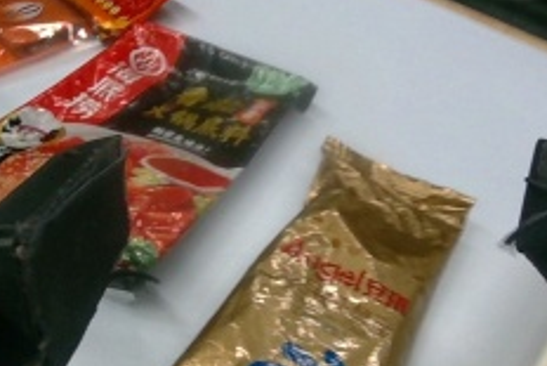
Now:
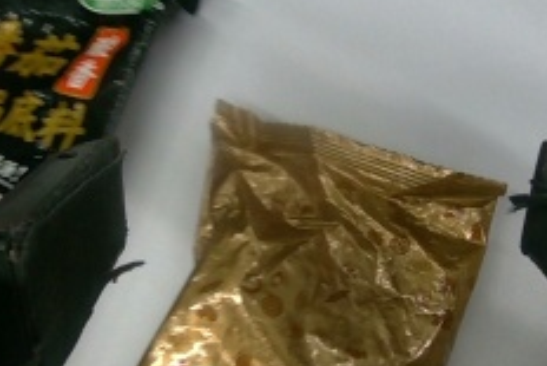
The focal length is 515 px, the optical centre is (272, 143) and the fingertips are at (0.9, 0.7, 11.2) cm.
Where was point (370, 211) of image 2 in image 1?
[401, 204]
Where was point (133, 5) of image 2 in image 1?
[281, 92]
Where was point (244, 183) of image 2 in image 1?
[336, 175]
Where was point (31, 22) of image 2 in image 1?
[215, 90]
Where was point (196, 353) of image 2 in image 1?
[309, 235]
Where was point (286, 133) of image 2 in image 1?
[360, 160]
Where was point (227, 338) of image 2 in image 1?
[327, 231]
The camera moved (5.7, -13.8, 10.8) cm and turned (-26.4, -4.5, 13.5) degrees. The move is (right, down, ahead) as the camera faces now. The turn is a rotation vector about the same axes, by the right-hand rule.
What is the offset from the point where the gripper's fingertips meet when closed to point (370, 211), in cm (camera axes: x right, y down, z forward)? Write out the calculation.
Same point in image 1: (401, 204)
Lens distortion: small
Corrected for the turn = (401, 204) rotated by (26.4, 4.5, -13.5) degrees = (438, -82)
Shift in y = -82 - 211 = -293 px
Pixels from centre = -82 - 143 = -225 px
Depth = (focal length × move down - pixels from centre × move ahead) / shift = (515 × (-13.8) - (-225) × 10.8) / (-293) = (-7107 - (-2430)) / (-293) = -4677 / (-293) = 16.0 cm
Right of the camera = (x - centre x) × depth / focal length = (370 - 272) × 16.0 / 515 = 3.0 cm
Down from the camera = (y - centre y) × depth / focal length = (211 - 143) × 16.0 / 515 = 2.1 cm
Offset = (right, down, depth) - fingertips = (3.0, 2.1, 16.0) - (0.9, 0.7, 11.2) = (2.1, 1.4, 4.8) cm
Between the fingers? no
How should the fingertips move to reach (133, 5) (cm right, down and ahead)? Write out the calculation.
Same point in image 1: (281, 92)
Lens distortion: small
Corrected for the turn = (281, 92) rotated by (26.4, 4.5, -13.5) degrees = (281, -184)
Shift in y = -184 - 5 = -189 px
Pixels from centre = -184 - 143 = -327 px
Depth = (focal length × move down - pixels from centre × move ahead) / shift = (515 × (-13.8) - (-327) × 10.8) / (-189) = (-7107 - (-3531.6)) / (-189) = -3575.4 / (-189) = 18.9 cm
Right of the camera = (x - centre x) × depth / focal length = (133 - 272) × 18.9 / 515 = -5.1 cm
Down from the camera = (y - centre y) × depth / focal length = (5 - 143) × 18.9 / 515 = -5.1 cm
Offset = (right, down, depth) - fingertips = (-5.1, -5.1, 18.9) - (0.9, 0.7, 11.2) = (-6.0, -5.8, 7.7) cm
Between the fingers? no
